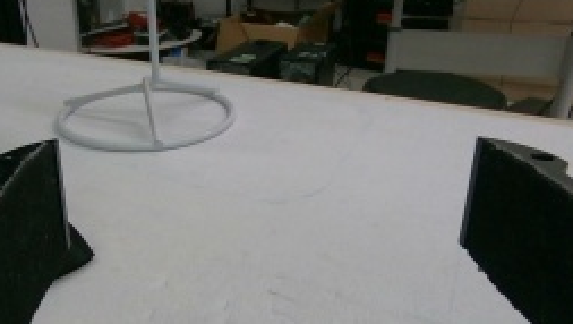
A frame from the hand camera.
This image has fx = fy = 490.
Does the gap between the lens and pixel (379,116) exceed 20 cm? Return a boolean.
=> True
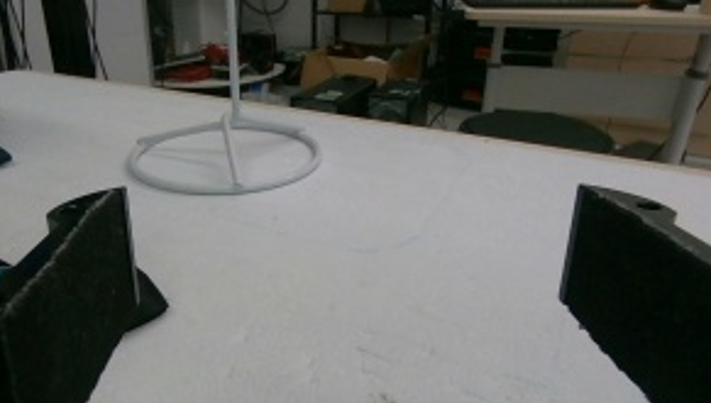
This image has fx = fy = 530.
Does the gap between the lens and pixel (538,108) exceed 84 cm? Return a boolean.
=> True
